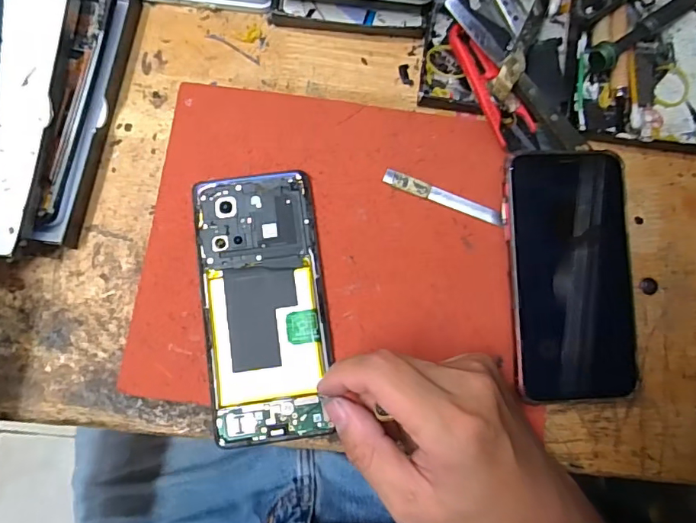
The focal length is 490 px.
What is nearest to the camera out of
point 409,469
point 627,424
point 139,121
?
point 409,469

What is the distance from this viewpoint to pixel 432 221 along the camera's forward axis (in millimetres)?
312

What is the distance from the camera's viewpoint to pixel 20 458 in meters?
0.976

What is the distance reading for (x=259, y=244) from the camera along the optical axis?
30.3cm

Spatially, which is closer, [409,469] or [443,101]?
[409,469]

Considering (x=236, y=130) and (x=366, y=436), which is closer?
(x=366, y=436)

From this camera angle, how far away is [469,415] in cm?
21.8

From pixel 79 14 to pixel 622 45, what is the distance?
34.7 cm

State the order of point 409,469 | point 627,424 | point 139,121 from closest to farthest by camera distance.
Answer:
point 409,469 < point 627,424 < point 139,121

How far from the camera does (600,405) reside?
11.69 inches

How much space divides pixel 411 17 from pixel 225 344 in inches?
9.68

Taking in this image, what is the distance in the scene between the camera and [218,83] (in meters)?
0.331

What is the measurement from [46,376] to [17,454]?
881 mm

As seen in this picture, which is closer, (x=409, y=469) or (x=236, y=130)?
(x=409, y=469)

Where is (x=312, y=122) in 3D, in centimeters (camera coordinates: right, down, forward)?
(-2.3, -9.1, 32.1)

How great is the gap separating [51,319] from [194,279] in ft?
0.303

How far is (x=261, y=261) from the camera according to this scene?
302 mm

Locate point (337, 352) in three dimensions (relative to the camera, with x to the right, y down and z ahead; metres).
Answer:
(-0.007, 0.055, 0.299)

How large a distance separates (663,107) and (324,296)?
25.4 centimetres

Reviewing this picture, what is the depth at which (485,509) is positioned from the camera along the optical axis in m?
0.231

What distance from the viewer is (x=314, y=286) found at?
0.983ft

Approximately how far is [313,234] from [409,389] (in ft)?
0.403

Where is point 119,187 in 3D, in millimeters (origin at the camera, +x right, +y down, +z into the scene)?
(-149, -48, 319)
